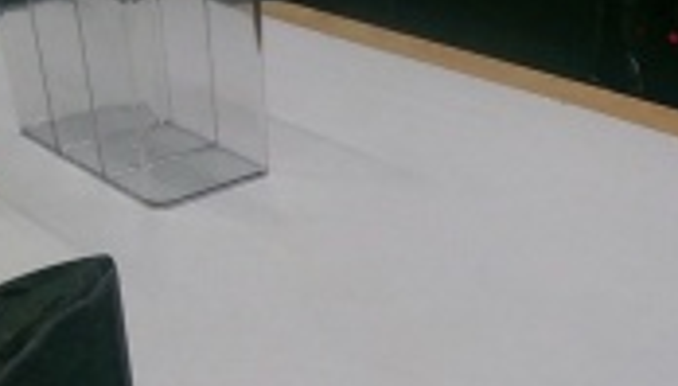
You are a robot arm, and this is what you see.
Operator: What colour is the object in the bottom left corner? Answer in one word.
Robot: Green
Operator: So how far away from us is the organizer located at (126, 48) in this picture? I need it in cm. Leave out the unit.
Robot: 33.3
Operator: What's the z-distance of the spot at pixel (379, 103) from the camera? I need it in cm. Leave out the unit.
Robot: 48.1
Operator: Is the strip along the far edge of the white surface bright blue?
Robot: No, it's tan.
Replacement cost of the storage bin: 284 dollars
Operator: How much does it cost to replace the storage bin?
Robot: 284 dollars
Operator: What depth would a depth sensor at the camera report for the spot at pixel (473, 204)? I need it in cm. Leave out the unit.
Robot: 35.9
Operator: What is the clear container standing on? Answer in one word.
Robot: Table
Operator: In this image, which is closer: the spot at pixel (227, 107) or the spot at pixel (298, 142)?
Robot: spot at pixel (227, 107)
